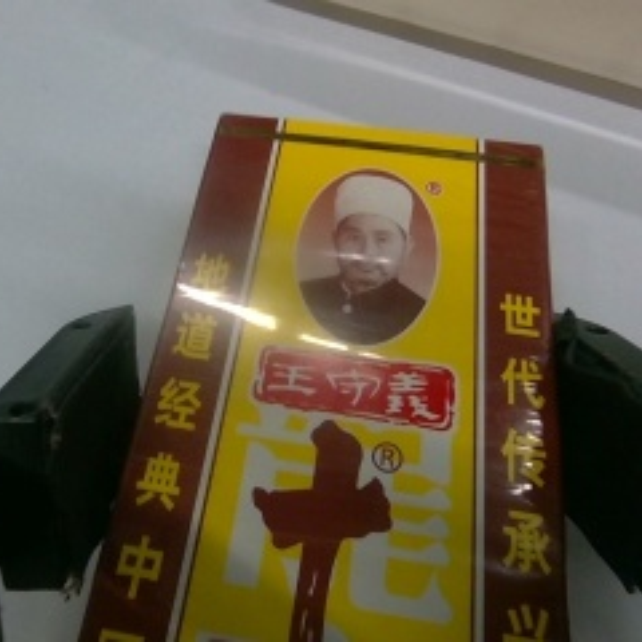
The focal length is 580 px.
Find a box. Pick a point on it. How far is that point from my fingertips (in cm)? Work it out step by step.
Where the fingertips would meet: at (315, 354), depth ≈ 11.2 cm
Box: at (338, 504), depth ≈ 7.5 cm
Ahead = object depth - fingertip depth = 7.5 - 11.2 = -3.7 cm
Right of the fingertips ≈ 0.0 cm
Down from the fingertips ≈ 1.7 cm
Total distance = √(ahead² + right² + down²) = √((-3.7)² + 0.0² + 1.7²) = 4.1 cm
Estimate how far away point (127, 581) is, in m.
0.071
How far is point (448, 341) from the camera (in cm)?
8.5
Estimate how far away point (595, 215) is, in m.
0.124
